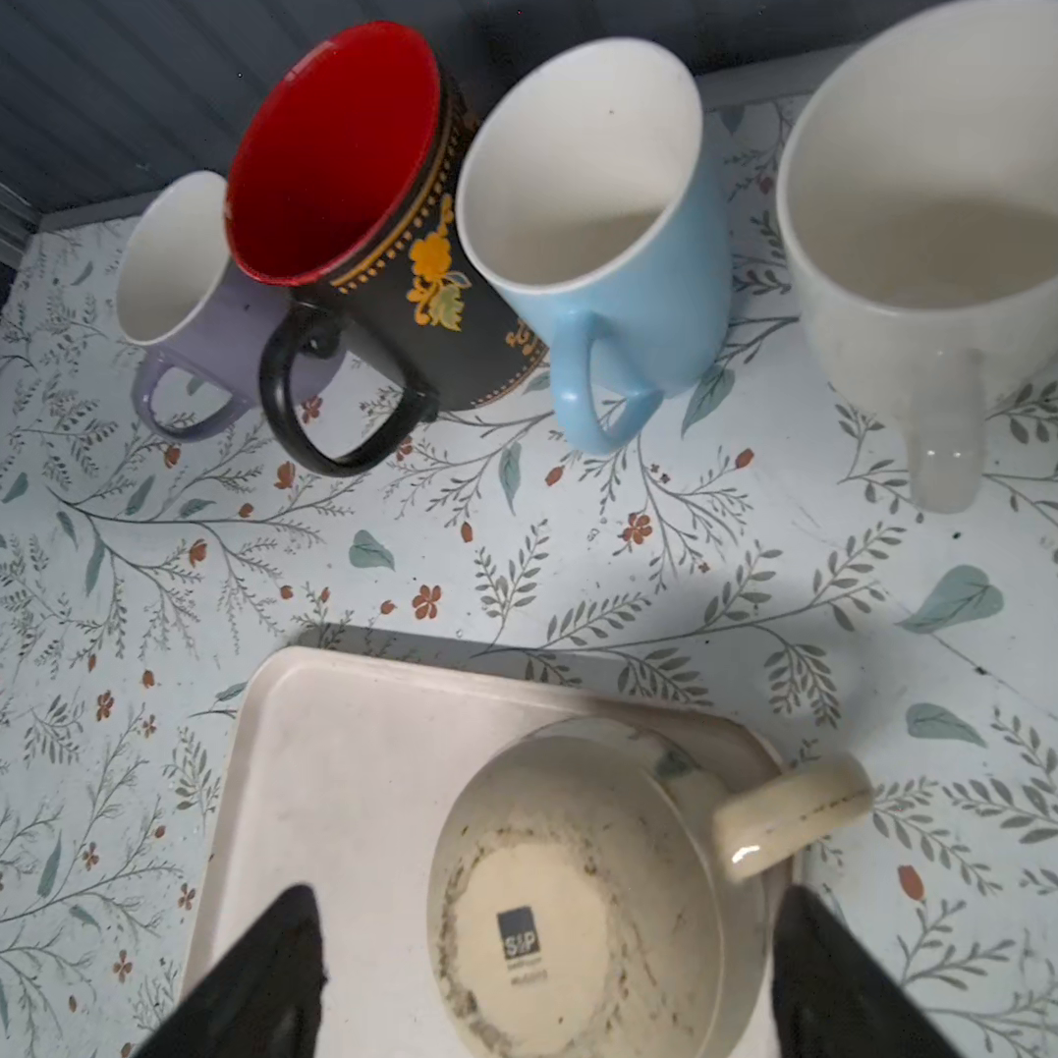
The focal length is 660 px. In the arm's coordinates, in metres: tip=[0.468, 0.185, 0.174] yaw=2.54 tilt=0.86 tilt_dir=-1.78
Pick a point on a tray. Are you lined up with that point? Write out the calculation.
Tray: pixel (361, 738)
Spot straight below the gripper: (688, 862)
Offset right in the image ~ -0.171 m
Offset up in the image ~ 0.035 m
Image right, in the arm's axes = (cos(yaw), sin(yaw)) = (cos(2.54), sin(2.54)) = (-0.824, 0.566)
Image up, in the arm's axes = (-sin(yaw), cos(yaw)) = (-0.566, -0.824)
Move = offset right * image right + offset up * image up = -0.171 * (-0.824, 0.566) + 0.035 * (-0.566, -0.824) = (0.121, -0.126) m
New position = tip + move = (0.468, 0.185) + (0.121, -0.126) = (0.589, 0.059) m
Length of the move = sqrt(0.121**2 + (-0.126)**2) = 0.175 m
Lined up (within 0.02 m)? 0.175 >= 0.02, so no
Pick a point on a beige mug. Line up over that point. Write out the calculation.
Beige mug: pixel (597, 925)
Spot straight below the gripper: (688, 862)
Offset right in the image ~ -0.020 m
Offset up in the image ~ -0.012 m
Image right, in the arm's axes = (cos(yaw), sin(yaw)) = (cos(2.54), sin(2.54)) = (-0.824, 0.566)
Image up, in the arm's axes = (-sin(yaw), cos(yaw)) = (-0.566, -0.824)
Move = offset right * image right + offset up * image up = -0.020 * (-0.824, 0.566) + (-0.012) * (-0.566, -0.824) = (0.023, -0.001) m
New position = tip + move = (0.468, 0.185) + (0.023, -0.001) = (0.491, 0.184) m
Length of the move = sqrt(0.023**2 + (-0.001)**2) = 0.023 m
Lined up before the move (within 0.02 m)? 0.023 >= 0.02, so no
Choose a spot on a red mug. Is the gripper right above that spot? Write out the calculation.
Red mug: pixel (349, 160)
Spot straight below the gripper: (688, 862)
Offset right in the image ~ -0.132 m
Offset up in the image ~ 0.255 m
Image right, in the arm's axes = (cos(yaw), sin(yaw)) = (cos(2.54), sin(2.54)) = (-0.824, 0.566)
Image up, in the arm's axes = (-sin(yaw), cos(yaw)) = (-0.566, -0.824)
Move = offset right * image right + offset up * image up = -0.132 * (-0.824, 0.566) + 0.255 * (-0.566, -0.824) = (-0.036, -0.285) m
New position = tip + move = (0.468, 0.185) + (-0.036, -0.285) = (0.432, -0.100) m
Length of the move = sqrt((-0.036)**2 + (-0.285)**2) = 0.287 m
Lined up (within 0.02 m)? 0.287 >= 0.02, so no
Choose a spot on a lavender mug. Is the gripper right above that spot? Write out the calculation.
Lavender mug: pixel (198, 311)
Spot straight below the gripper: (688, 862)
Offset right in the image ~ -0.211 m
Offset up in the image ~ 0.207 m
Image right, in the arm's axes = (cos(yaw), sin(yaw)) = (cos(2.54), sin(2.54)) = (-0.824, 0.566)
Image up, in the arm's axes = (-sin(yaw), cos(yaw)) = (-0.566, -0.824)
Move = offset right * image right + offset up * image up = -0.211 * (-0.824, 0.566) + 0.207 * (-0.566, -0.824) = (0.057, -0.290) m
New position = tip + move = (0.468, 0.185) + (0.057, -0.290) = (0.525, -0.105) m
Length of the move = sqrt(0.057**2 + (-0.290)**2) = 0.296 m
Lined up (within 0.02 m)? 0.296 >= 0.02, so no
